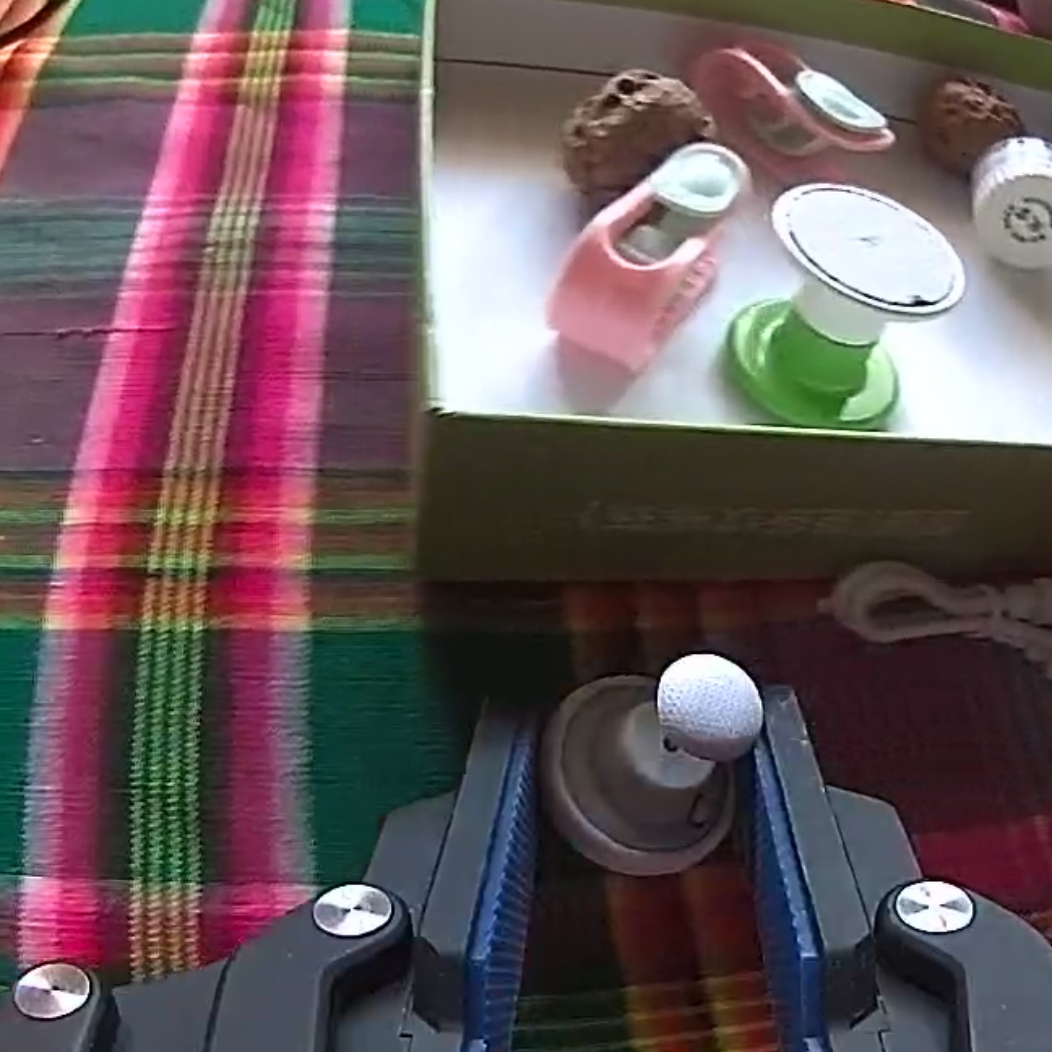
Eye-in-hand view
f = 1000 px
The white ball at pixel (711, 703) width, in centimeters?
1.1 cm
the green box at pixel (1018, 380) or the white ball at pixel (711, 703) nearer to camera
the white ball
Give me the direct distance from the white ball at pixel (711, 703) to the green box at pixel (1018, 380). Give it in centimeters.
12.6 cm
